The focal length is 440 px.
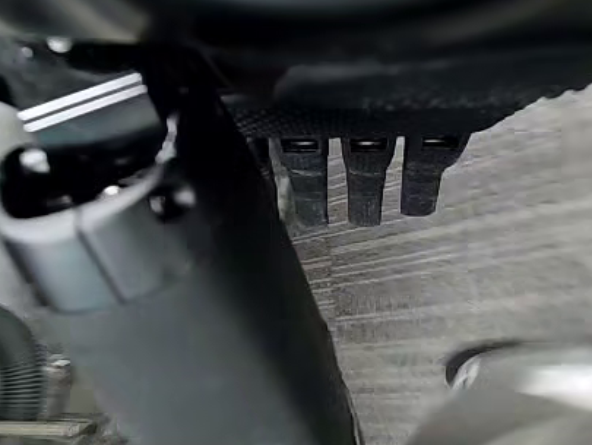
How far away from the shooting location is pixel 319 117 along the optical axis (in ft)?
0.252

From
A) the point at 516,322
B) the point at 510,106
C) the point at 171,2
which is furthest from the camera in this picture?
the point at 516,322

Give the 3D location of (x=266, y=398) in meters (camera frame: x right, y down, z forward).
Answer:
(-0.004, 0.025, 0.062)

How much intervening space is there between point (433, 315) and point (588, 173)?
0.276 meters

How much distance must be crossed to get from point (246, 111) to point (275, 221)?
0.020 meters

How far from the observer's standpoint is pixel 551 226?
55.5 centimetres

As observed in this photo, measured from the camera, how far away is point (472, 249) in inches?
23.80

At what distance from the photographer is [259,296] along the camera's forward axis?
2.30 inches

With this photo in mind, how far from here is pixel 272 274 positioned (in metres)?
0.060

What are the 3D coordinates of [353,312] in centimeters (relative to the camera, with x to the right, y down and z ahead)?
(9.1, 14.3, 69.0)

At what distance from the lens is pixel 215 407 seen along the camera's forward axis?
0.060 metres

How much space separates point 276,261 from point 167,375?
20 mm

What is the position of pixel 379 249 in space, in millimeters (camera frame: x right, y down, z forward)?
(132, 43, 688)

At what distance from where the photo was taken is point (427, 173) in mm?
139

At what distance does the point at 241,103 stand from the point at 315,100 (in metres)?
0.011

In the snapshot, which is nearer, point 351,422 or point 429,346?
point 351,422

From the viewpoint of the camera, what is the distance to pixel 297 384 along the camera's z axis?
0.212ft

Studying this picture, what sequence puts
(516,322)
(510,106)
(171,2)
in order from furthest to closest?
(516,322) → (510,106) → (171,2)

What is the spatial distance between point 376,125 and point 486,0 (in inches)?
1.54

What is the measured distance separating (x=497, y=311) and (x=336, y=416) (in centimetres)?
56.9

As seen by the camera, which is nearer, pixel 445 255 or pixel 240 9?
pixel 240 9

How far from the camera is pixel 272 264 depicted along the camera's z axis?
0.199ft
